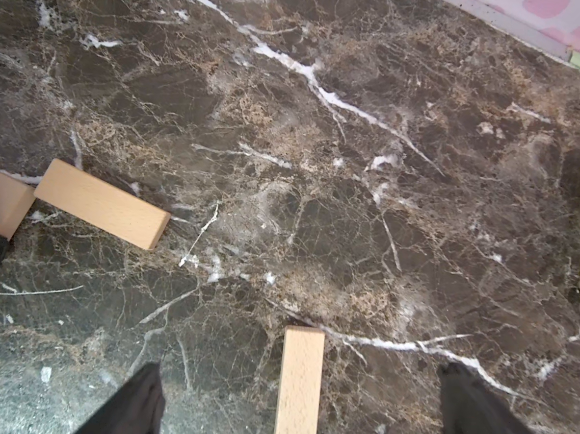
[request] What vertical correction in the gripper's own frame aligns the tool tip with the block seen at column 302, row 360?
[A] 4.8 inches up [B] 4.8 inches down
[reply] [B] 4.8 inches down
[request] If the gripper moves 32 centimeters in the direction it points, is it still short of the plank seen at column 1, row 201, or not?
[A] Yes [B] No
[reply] [B] No
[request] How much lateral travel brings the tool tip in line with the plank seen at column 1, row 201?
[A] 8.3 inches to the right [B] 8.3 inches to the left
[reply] [B] 8.3 inches to the left
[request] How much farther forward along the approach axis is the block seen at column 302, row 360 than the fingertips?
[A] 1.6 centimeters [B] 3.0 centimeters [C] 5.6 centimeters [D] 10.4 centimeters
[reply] [D] 10.4 centimeters
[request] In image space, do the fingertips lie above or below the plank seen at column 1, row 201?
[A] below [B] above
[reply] [A] below
